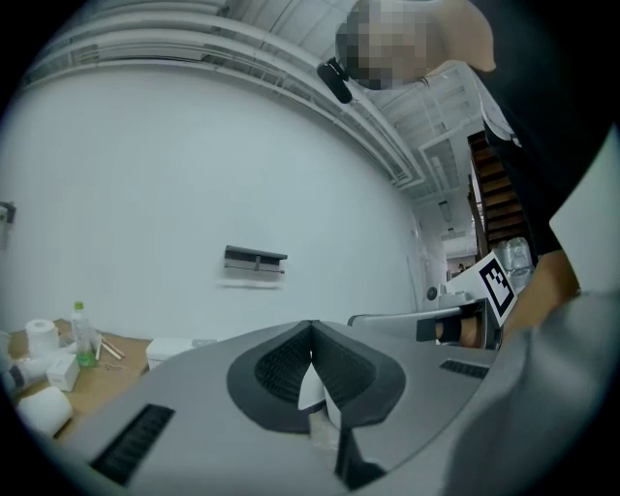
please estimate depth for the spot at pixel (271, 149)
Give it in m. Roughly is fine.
0.87 meters
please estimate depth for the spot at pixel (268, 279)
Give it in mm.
727 millimeters
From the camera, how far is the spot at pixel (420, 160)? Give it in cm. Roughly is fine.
182 centimeters
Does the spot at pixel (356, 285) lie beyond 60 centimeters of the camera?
Yep
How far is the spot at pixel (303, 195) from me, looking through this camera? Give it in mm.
954 millimeters
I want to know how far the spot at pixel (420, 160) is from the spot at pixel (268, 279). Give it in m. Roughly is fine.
2.82 meters
